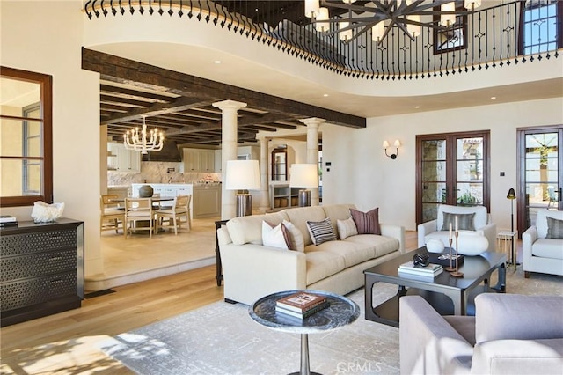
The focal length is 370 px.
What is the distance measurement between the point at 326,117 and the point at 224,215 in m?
3.27

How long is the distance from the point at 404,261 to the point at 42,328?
3.27 m

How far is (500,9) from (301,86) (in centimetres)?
397

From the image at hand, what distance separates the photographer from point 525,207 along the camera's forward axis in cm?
732

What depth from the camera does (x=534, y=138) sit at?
724 centimetres

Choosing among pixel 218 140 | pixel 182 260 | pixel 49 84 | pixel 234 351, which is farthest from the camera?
pixel 218 140

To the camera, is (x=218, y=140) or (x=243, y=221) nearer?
(x=243, y=221)

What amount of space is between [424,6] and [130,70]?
3.37 m

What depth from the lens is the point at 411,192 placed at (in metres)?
8.70

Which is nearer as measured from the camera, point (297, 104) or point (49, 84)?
point (49, 84)

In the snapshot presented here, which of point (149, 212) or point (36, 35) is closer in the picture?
point (36, 35)

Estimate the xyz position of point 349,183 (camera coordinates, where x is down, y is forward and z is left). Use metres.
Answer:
(-0.10, 9.63, -1.76)

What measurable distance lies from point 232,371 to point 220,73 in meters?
3.95

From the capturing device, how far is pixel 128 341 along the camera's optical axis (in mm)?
2881

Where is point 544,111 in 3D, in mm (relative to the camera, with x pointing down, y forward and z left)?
(-1435, 7031, -4968)

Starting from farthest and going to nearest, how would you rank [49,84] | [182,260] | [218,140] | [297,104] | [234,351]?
[218,140] > [297,104] > [182,260] > [49,84] > [234,351]

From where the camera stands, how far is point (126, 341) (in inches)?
113

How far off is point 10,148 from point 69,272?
55.2 inches

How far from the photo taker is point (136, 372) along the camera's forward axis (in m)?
2.42

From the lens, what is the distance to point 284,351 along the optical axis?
2693 millimetres

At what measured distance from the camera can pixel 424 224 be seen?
5488mm

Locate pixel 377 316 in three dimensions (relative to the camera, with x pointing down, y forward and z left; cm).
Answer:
(109, 315, -81)

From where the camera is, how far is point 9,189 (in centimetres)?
371
